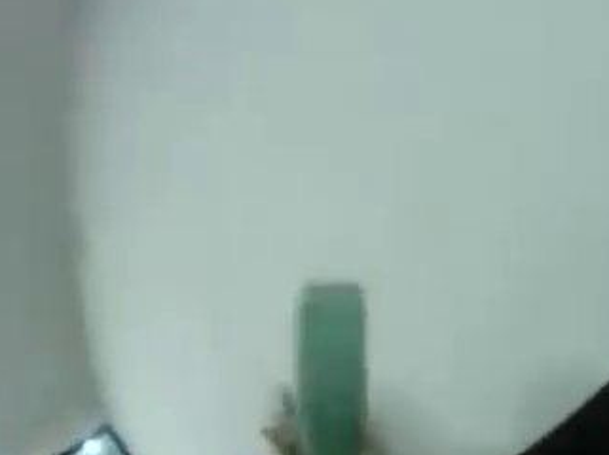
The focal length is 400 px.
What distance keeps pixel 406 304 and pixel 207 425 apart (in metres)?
0.901

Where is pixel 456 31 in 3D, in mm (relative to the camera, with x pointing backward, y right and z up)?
(-406, 168, 239)

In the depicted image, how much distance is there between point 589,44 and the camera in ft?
1.016

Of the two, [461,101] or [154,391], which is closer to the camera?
[461,101]

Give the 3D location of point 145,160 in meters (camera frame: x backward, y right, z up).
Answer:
(-0.946, -0.401, 0.181)

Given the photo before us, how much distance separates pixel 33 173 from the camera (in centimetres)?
137.6

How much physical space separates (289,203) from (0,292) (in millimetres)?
1624

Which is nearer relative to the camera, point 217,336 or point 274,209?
point 274,209

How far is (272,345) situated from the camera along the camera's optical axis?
77.5cm

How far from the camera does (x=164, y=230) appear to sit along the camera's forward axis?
96.0cm

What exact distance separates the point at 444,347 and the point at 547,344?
0.491 ft

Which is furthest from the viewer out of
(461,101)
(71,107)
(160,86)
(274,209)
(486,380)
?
(71,107)

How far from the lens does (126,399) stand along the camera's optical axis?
173.2 centimetres

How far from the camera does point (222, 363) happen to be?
933mm

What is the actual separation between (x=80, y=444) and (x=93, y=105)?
239.5cm

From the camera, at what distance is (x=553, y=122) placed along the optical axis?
36.1 centimetres

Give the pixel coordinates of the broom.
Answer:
(331, 389)

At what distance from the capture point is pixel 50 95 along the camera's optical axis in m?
1.273
